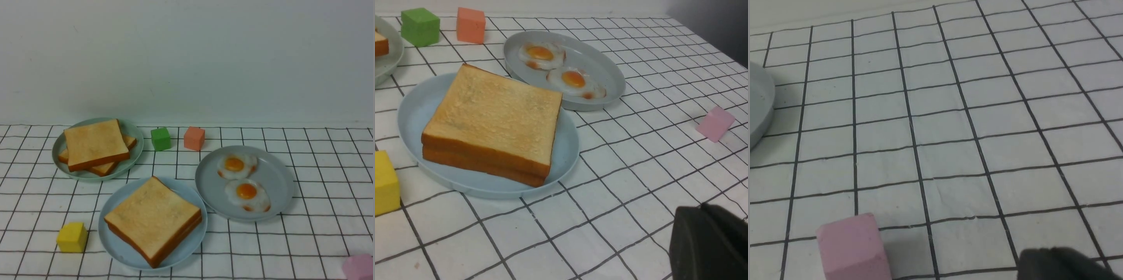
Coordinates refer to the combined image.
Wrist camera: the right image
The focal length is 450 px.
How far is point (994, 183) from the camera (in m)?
0.316
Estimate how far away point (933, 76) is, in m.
0.426
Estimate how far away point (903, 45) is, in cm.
47.5
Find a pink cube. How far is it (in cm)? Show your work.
Pixel: (854, 257)
Endpoints: (822, 268), (884, 250)
Span in the image = sqrt((884 - 822)^2 + (268 - 250)^2) = 65 px
True span ≈ 3.5 cm
Depth = focal length * true span / span in the image = 450 * 3.5 / 65 = 24.2 cm
